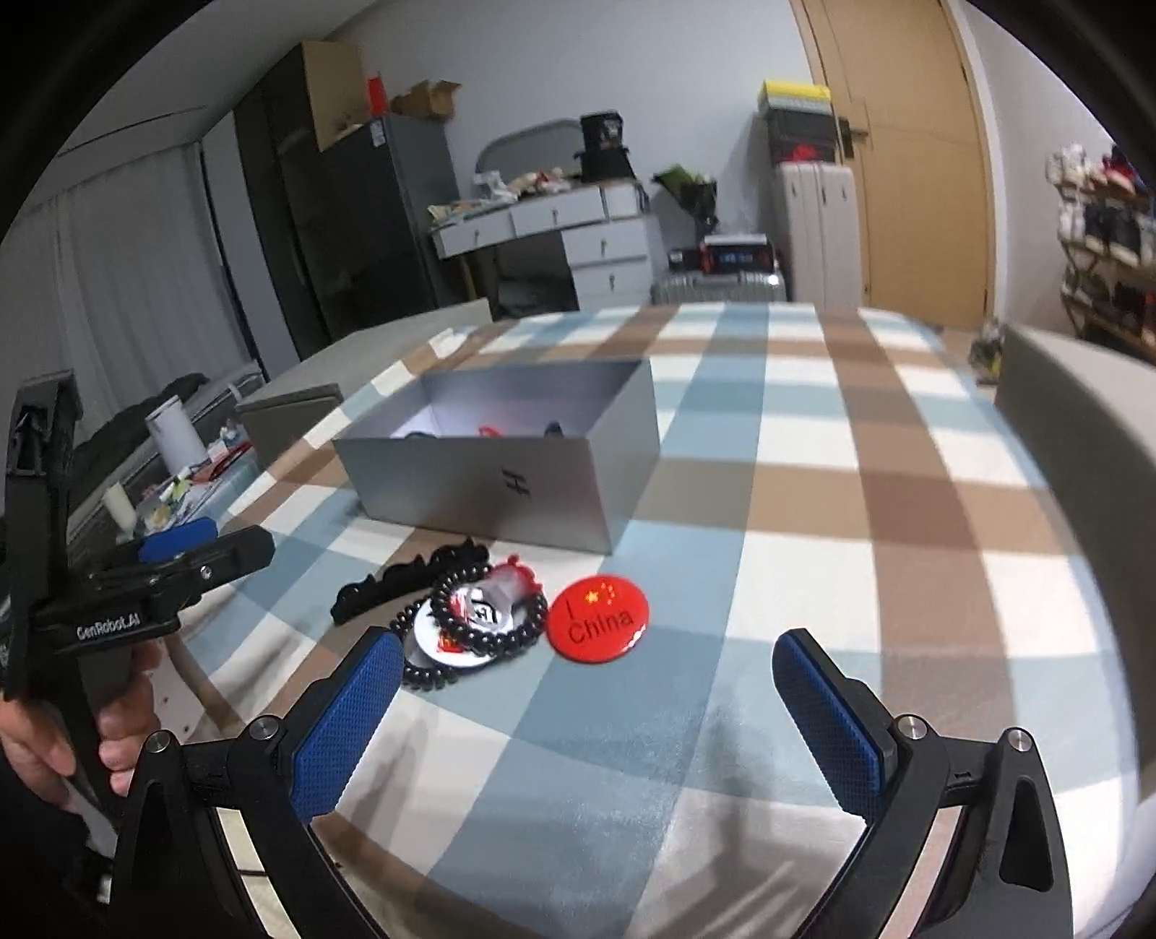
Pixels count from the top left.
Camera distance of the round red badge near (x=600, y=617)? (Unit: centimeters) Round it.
17 centimeters.

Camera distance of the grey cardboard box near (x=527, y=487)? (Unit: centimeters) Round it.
20 centimeters.

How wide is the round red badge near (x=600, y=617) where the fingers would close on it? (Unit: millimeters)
41 millimeters.

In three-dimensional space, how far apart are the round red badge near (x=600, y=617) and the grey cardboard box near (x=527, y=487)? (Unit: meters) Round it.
0.07 meters.

